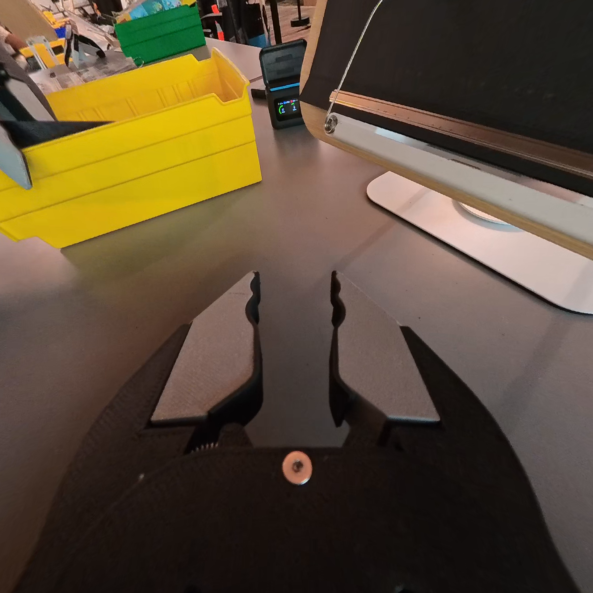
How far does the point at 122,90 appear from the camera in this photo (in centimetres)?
37.2

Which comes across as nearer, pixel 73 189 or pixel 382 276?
pixel 382 276

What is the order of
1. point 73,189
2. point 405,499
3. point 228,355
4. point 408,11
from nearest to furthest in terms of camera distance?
point 405,499 < point 228,355 < point 408,11 < point 73,189

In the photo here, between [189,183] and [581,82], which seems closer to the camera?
[581,82]

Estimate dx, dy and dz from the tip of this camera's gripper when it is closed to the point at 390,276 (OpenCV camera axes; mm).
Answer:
(80, -3, 59)

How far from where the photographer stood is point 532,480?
0.416 ft

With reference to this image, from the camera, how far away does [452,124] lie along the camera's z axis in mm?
141

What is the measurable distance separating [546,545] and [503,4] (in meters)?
0.207

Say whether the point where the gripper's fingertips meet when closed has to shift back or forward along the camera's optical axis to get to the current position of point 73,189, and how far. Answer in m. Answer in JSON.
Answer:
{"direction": "forward", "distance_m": 0.104}

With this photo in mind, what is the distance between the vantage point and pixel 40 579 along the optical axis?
0.130 feet

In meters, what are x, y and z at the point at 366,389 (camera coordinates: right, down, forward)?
(0.020, 0.026, 0.070)

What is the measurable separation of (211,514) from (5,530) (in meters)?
0.211

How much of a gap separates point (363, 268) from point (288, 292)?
7.0 centimetres

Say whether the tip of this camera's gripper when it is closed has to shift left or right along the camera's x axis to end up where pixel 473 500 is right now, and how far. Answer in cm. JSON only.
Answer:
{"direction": "right", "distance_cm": 3.3}

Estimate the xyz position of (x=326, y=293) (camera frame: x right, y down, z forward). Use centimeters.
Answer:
(2.6, -0.2, 21.1)

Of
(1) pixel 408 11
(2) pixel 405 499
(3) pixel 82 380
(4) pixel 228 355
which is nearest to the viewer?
(2) pixel 405 499

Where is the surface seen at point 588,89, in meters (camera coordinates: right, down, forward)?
(0.124, -0.088, 0.105)

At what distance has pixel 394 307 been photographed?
0.638ft

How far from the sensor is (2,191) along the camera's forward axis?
23.5 centimetres

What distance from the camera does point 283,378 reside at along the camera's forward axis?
17.5 centimetres

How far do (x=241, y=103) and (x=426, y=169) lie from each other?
21.1cm

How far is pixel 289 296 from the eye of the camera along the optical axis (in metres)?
0.215

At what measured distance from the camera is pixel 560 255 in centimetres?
19.6

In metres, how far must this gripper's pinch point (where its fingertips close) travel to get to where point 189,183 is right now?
0.226

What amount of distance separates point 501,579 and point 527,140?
0.166 metres

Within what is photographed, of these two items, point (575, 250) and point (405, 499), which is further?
point (575, 250)

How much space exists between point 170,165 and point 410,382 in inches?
12.38
